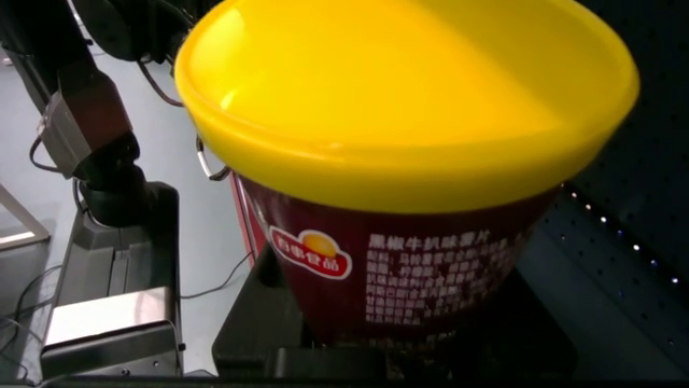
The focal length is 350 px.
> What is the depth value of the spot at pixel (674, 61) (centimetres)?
The spot at pixel (674, 61) sits about 27.7 cm away.
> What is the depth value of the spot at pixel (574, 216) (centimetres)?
The spot at pixel (574, 216) sits about 37.7 cm away.
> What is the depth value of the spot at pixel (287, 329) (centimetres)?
The spot at pixel (287, 329) sits about 7.5 cm away.
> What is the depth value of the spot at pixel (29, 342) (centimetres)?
The spot at pixel (29, 342) sits about 129.5 cm away.
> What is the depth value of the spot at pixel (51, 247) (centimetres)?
The spot at pixel (51, 247) sits about 156.0 cm away.
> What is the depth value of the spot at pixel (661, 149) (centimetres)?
The spot at pixel (661, 149) sits about 29.6 cm away.
